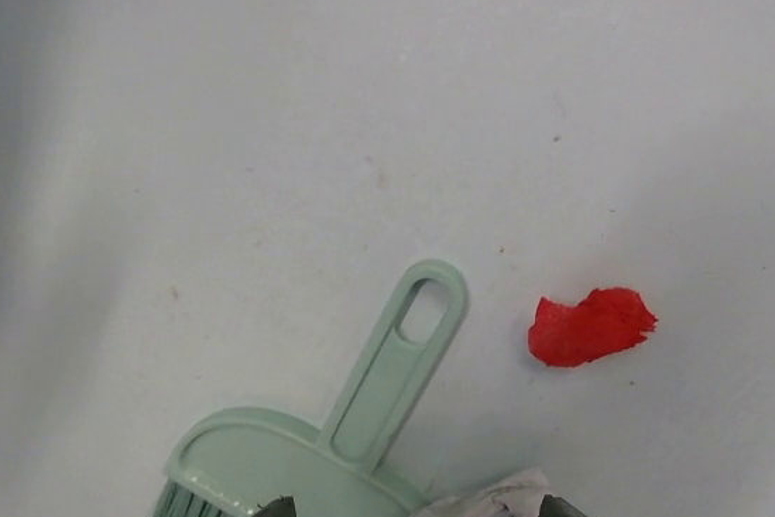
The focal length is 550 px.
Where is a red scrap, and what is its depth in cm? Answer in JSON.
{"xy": [592, 328], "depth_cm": 17.0}
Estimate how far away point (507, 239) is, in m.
0.164
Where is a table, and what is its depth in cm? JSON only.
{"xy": [188, 165], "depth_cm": 17.8}
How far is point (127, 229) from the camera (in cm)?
19.8
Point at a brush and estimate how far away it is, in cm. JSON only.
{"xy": [329, 478], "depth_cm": 24.0}
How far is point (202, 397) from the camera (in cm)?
23.5
